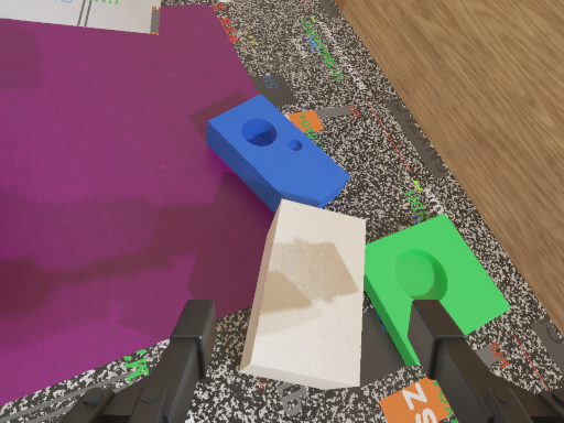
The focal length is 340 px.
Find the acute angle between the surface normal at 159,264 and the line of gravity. 0 deg.
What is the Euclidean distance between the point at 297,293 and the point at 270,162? 9.8 centimeters.
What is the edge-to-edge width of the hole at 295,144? 1.0 centimeters.
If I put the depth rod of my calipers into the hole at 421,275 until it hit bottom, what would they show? 0.7 centimeters.
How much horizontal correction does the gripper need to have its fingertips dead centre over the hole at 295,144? 12.9 centimeters.
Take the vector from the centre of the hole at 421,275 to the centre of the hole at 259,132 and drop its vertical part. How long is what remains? 14.5 centimeters.
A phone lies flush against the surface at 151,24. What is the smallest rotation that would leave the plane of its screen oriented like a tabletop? 0 deg.
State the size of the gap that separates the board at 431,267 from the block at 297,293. 0.7 centimeters.
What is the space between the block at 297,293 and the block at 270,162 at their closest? 0.7 centimeters.
